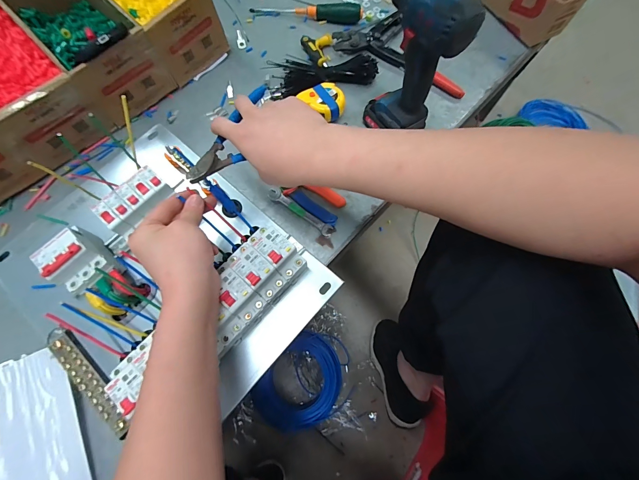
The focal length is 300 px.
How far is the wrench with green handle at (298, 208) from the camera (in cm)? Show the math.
Edge pixels: (272, 188), (335, 231)
True size ≈ 12.0 cm
Size in pixels = √((335 − 272)² + (231 − 188)²) = 76 px
Distance = focal length × true size / size in pixels = 300 × 12.0 / 76 = 47.4 cm
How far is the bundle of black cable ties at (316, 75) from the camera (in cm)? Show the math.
Edge pixels: (273, 77), (377, 62)
True size ≈ 19.4 cm
Size in pixels = √((377 − 273)² + (77 − 62)²) = 105 px
Distance = focal length × true size / size in pixels = 300 × 19.4 / 105 = 55.4 cm
